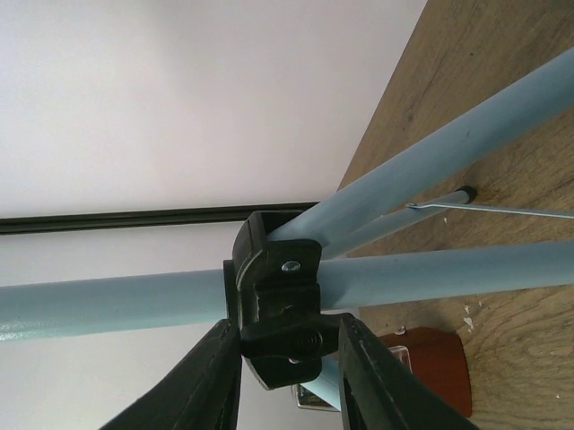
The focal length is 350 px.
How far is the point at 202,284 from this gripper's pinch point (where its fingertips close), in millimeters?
41

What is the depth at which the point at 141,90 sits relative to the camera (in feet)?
1.690

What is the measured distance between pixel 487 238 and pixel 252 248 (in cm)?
33.9

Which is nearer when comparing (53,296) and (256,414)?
(53,296)

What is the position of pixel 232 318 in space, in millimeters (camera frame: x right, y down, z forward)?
(-18, 35, 117)

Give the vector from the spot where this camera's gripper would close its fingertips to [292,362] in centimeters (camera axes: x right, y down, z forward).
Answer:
(0.1, 1.0, 1.0)

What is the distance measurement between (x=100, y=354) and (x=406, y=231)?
0.639m

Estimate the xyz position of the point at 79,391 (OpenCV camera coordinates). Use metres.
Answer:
(-0.398, 0.342, 0.668)

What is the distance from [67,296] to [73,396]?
0.719m

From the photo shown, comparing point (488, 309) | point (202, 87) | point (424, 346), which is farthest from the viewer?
point (202, 87)

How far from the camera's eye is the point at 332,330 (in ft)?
0.331

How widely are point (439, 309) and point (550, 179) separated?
22.8cm

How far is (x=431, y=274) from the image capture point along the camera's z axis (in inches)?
5.06

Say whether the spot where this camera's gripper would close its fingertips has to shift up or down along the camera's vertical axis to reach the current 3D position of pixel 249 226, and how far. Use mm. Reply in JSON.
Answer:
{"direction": "up", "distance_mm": 31}

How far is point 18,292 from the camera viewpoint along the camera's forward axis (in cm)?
11.4

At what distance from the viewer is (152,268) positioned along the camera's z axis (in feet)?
2.620

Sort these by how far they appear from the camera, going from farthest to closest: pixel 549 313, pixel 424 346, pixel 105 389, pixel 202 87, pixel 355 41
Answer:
pixel 105 389 → pixel 202 87 → pixel 355 41 → pixel 424 346 → pixel 549 313

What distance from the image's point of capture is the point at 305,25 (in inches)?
17.94

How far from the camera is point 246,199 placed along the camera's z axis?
84.3 centimetres

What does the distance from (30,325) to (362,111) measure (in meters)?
0.593

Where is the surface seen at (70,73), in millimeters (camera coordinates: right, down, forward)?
(-293, -194, 472)

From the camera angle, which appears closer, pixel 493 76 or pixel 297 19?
pixel 493 76

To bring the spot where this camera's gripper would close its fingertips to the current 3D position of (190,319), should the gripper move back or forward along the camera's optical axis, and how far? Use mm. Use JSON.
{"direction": "forward", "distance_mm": 26}

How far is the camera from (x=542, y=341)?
304 mm

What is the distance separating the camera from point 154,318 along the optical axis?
0.389 feet

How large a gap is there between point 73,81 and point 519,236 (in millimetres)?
578

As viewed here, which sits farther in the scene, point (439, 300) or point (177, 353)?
point (177, 353)
